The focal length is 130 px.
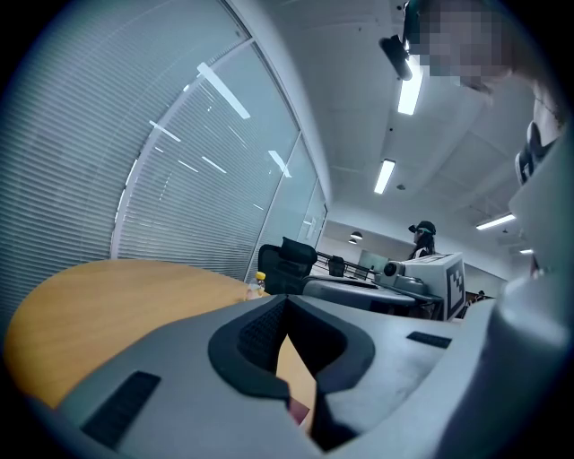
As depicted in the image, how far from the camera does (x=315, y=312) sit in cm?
7.8

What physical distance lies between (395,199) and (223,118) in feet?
16.41

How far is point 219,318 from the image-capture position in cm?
6.5

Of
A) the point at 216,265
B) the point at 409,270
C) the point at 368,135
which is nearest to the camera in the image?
the point at 409,270

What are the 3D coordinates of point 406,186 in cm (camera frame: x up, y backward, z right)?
(128.8, -307.5, 351.9)

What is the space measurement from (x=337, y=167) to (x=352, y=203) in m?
1.32

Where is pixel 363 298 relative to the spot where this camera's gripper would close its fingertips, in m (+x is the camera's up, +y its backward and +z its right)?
(0.001, 0.021, 0.052)

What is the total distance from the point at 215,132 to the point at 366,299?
3.271 ft

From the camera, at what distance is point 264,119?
3.112ft

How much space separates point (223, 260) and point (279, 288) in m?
0.50

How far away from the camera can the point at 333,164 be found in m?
3.24

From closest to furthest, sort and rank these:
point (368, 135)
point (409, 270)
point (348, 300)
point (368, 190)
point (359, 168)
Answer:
point (348, 300), point (409, 270), point (368, 135), point (359, 168), point (368, 190)

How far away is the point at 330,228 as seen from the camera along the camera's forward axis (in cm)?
485.7

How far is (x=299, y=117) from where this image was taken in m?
1.34

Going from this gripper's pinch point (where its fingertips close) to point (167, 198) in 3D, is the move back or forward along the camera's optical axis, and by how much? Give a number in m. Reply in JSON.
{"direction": "forward", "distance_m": 0.454}

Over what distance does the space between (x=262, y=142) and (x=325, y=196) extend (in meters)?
2.59

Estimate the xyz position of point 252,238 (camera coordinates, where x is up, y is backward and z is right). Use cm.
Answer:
(-8.7, -130.9, -32.9)

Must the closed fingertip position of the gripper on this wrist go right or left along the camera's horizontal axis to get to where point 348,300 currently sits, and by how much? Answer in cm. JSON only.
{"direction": "right", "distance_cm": 4.0}

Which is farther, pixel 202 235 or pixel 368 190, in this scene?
pixel 368 190

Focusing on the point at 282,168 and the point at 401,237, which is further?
the point at 401,237

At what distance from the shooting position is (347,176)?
146.10 inches

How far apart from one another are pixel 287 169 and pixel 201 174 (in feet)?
3.36

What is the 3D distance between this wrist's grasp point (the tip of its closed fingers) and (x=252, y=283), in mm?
499

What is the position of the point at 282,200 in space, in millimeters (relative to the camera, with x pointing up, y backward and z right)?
(355, -1589, -45)

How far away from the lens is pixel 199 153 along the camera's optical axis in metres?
0.64

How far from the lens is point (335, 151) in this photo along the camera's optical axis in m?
3.02

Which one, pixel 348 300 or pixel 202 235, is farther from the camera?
pixel 202 235
